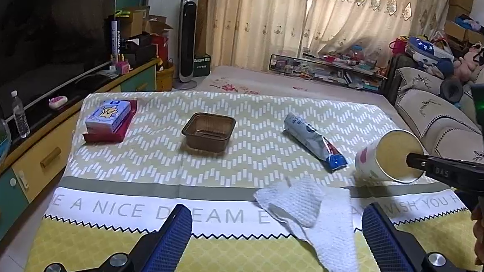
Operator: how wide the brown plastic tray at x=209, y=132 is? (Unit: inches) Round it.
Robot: 3 inches.
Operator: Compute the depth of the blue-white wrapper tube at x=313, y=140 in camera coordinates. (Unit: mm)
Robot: 385 millimetres.
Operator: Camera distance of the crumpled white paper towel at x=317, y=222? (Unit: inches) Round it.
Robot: 10 inches.
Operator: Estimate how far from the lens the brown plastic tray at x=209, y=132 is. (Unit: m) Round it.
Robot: 0.36 metres.
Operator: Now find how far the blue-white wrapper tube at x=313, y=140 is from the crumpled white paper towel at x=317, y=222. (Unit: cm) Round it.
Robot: 15 centimetres.
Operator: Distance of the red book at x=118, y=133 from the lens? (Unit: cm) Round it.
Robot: 33 centimetres.
